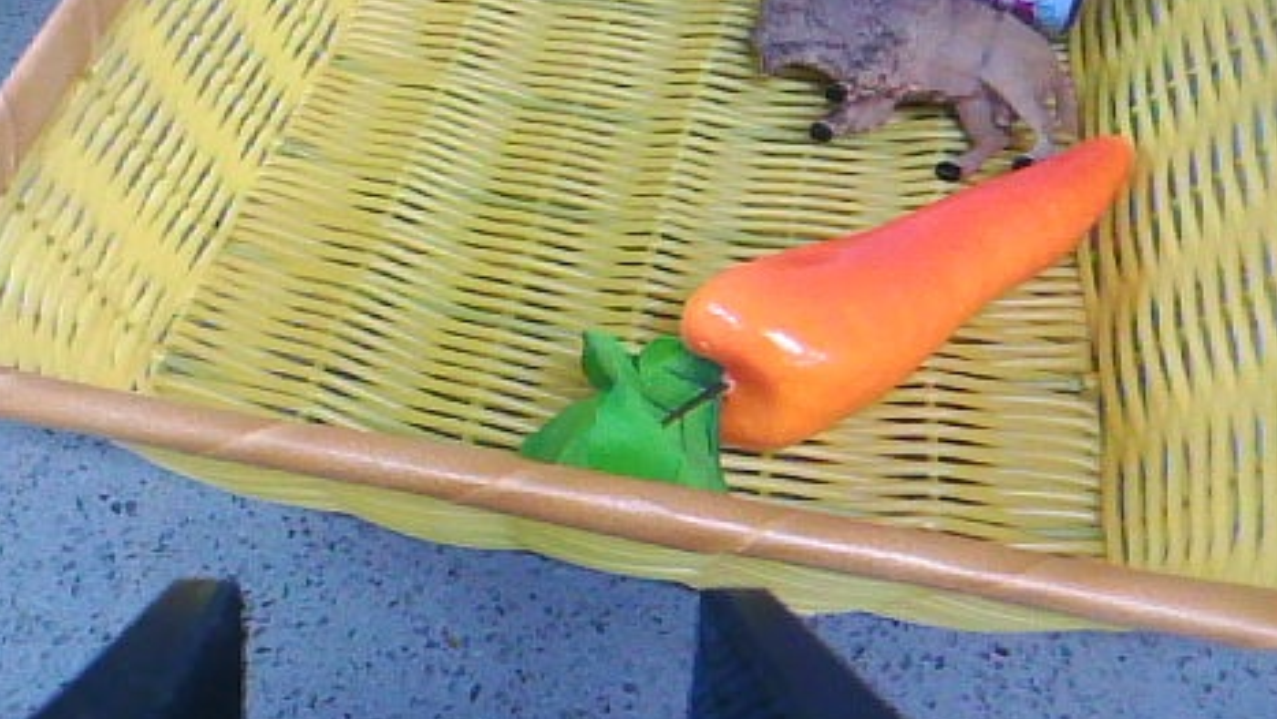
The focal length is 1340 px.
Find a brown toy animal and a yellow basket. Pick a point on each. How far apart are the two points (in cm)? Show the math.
Brown toy animal: at (895, 36), depth ~ 36.2 cm
Yellow basket: at (293, 214), depth ~ 35.7 cm
Difference across the image ~ 16.7 cm
Depth difference = 36.2 - 35.7 = 0.5 cm
Distance = sqrt(difference across the image**2 + depth difference**2) = sqrt(16.7**2 + 0.5**2) = 16.7 cm
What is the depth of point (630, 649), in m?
0.292
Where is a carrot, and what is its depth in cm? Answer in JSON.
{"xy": [816, 329], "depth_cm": 28.7}
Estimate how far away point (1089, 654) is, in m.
0.288
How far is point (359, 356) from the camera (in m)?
0.327
